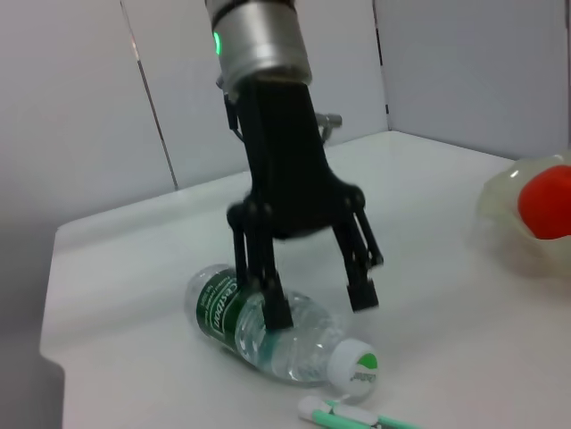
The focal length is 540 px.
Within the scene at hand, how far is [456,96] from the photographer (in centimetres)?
80.6

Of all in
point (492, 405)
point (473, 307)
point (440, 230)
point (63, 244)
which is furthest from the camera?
point (63, 244)

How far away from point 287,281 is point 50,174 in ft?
1.67

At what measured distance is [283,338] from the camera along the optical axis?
1.199ft

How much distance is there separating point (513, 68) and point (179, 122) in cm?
51.2

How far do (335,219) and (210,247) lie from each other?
338 millimetres

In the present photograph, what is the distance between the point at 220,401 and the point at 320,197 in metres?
0.16

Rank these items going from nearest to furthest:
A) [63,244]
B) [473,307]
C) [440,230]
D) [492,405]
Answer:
[492,405]
[473,307]
[440,230]
[63,244]

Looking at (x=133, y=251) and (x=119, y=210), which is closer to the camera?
(x=133, y=251)

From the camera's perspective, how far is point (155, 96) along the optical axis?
0.88m

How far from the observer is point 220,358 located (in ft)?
1.41

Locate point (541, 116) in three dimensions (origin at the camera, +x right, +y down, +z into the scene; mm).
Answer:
(303, -120, 663)

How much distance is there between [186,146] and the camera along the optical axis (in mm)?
914

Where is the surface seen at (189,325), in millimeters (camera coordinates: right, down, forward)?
(-92, 99, 488)

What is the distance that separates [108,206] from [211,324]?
1.806 ft

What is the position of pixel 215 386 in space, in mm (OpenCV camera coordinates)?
(-56, 126, 399)

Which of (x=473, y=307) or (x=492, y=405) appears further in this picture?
(x=473, y=307)

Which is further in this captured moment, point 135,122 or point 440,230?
point 135,122

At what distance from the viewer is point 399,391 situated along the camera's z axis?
35.7 cm

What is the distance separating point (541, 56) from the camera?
63.4 centimetres

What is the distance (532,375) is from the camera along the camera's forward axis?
0.35 meters

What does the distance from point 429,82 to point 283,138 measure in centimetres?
58.5

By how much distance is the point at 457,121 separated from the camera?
823 millimetres
